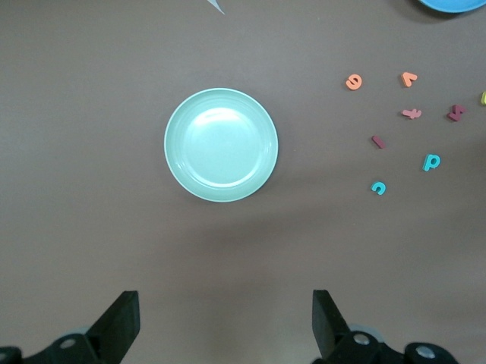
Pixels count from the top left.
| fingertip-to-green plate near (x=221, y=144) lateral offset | Left by 3.3 centimeters. |
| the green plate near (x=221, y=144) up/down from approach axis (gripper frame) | Up by 10.3 centimeters. |
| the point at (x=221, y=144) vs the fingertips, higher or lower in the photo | Higher. |
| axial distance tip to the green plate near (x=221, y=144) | 37.3 centimeters. |
